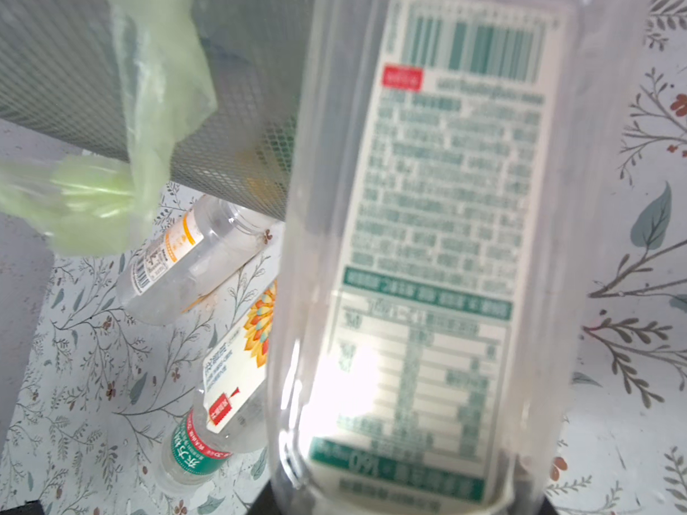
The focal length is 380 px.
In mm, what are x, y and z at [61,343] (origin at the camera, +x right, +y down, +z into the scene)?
(-342, 100, 527)

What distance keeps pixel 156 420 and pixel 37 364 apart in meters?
0.290

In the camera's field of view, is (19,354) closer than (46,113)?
No

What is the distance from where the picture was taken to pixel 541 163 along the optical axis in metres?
0.053

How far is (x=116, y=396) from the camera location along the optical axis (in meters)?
0.422

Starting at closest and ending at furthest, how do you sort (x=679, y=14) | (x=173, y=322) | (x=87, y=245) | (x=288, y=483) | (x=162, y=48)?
(x=288, y=483) < (x=162, y=48) < (x=87, y=245) < (x=679, y=14) < (x=173, y=322)

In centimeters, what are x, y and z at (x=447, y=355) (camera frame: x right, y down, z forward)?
(1.6, 1.4, 5.5)

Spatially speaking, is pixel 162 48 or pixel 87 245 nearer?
pixel 162 48

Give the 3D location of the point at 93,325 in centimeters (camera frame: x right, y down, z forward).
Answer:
(-28.4, 7.4, 48.8)

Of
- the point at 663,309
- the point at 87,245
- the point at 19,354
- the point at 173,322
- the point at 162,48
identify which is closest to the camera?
the point at 162,48

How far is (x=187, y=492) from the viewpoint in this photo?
0.323 m

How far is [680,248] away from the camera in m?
0.154

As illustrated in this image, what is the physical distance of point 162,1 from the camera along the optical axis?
0.282 ft

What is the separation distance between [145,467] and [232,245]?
0.209m

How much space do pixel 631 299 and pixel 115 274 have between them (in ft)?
1.688

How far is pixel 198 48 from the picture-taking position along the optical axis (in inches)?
3.77

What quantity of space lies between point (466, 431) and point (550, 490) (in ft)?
0.524

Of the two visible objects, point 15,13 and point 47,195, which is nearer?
point 15,13

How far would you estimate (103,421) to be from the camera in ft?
1.395

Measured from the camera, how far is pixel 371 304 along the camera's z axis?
5.8 cm

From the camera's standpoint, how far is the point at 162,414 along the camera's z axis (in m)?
0.368

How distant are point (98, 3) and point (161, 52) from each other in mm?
21

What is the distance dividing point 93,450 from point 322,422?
1.520 feet
